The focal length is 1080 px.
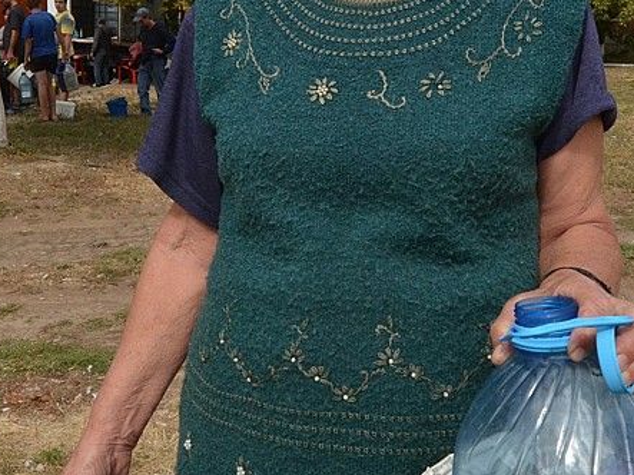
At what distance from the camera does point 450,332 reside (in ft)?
4.67

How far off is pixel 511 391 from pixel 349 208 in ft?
1.02

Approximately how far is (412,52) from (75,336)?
14.7 ft

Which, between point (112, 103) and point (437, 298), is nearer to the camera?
point (437, 298)

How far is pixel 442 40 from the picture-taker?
1.43 m

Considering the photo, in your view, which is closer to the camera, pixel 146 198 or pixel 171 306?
pixel 171 306

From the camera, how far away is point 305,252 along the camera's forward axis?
145 centimetres

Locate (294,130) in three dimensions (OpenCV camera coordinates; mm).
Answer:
(-32, -143, 1440)

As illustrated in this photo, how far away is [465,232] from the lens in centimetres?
142

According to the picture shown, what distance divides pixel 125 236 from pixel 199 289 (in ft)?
21.9

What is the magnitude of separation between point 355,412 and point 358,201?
0.92 feet

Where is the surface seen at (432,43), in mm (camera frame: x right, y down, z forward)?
(152, -257, 1428)

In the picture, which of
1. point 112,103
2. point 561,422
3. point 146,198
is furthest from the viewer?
point 112,103

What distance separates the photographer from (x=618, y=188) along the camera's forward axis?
10.5 m

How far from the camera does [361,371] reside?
145 centimetres

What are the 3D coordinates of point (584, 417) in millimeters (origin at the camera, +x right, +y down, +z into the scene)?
(297, 199, 1254)

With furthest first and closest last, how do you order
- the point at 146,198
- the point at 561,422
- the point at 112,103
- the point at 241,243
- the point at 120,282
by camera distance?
the point at 112,103 → the point at 146,198 → the point at 120,282 → the point at 241,243 → the point at 561,422

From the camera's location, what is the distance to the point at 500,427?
1312mm

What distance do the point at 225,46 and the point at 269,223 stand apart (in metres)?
0.27

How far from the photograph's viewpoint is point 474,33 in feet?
4.68

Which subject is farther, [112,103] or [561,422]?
[112,103]

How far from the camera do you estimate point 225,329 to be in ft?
5.07

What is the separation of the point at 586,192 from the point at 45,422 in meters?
3.30
